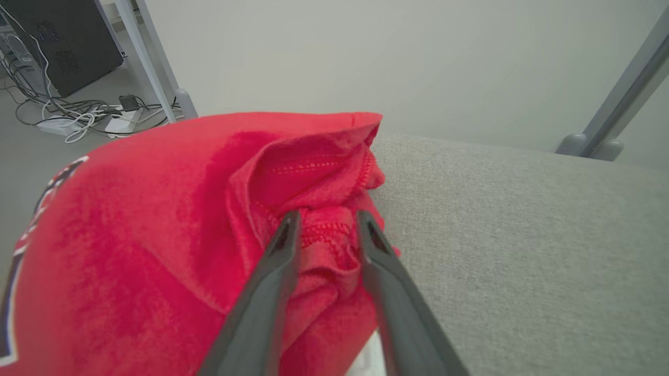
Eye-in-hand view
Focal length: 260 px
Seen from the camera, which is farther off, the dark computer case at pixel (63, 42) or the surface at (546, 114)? the dark computer case at pixel (63, 42)
